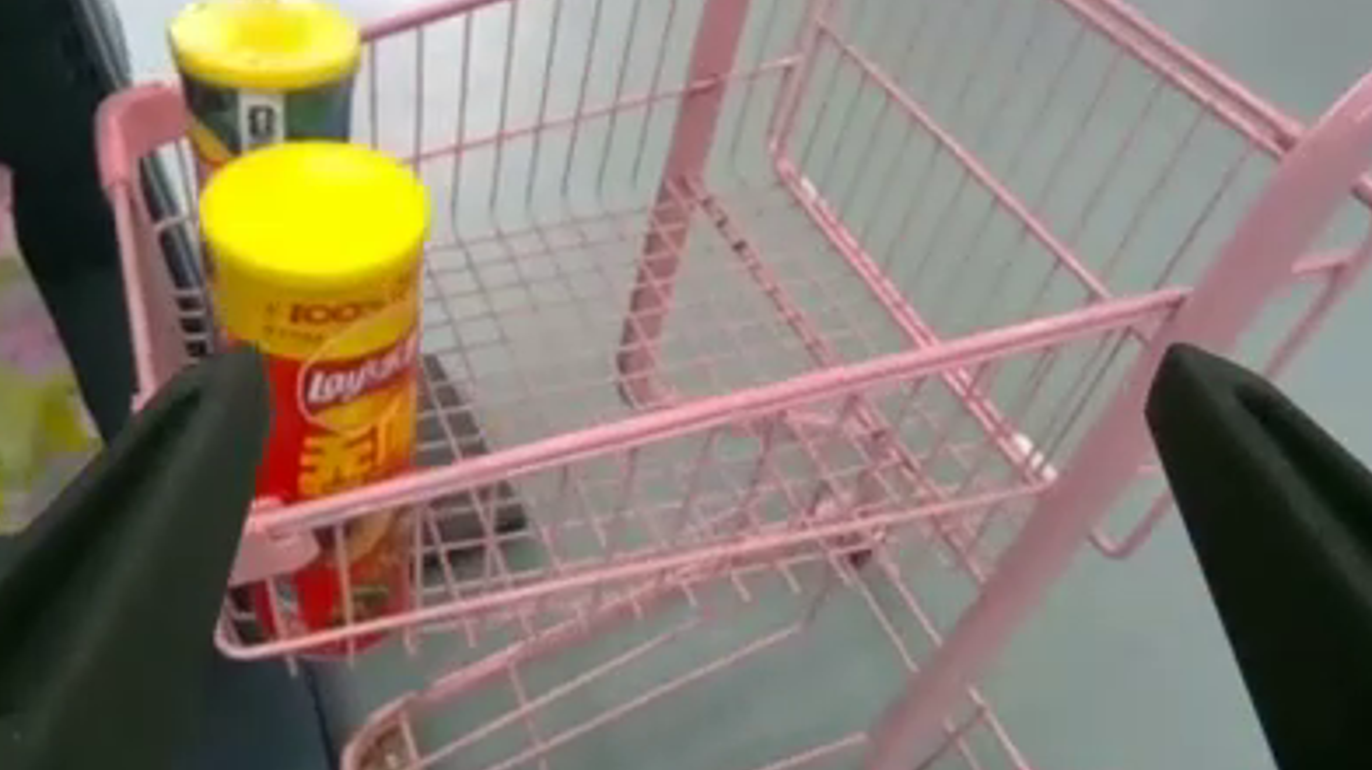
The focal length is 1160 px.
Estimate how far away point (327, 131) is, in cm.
44.0
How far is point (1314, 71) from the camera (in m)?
2.054
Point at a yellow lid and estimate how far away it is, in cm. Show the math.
Pixel: (264, 40)
Edges: (173, 40), (358, 40)
Size in the image = 358 - 173 = 185 px
Actual size ≈ 6.7 cm
Distance = focal length × actual size / size in the image = 1160 × 6.7 / 185 = 42.0 cm
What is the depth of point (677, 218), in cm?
80.2
